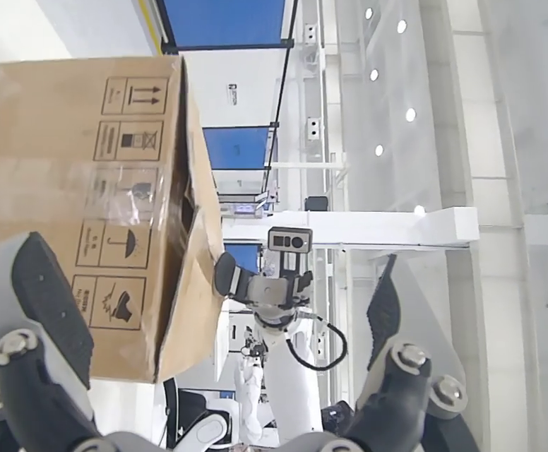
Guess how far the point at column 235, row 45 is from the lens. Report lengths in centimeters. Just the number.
295.5
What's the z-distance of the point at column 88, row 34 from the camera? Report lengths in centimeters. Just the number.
157.2
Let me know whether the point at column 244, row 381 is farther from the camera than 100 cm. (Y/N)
Y
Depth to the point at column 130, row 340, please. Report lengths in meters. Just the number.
0.186
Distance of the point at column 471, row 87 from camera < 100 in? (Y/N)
N
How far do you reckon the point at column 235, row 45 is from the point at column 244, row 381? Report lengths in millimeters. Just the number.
2686
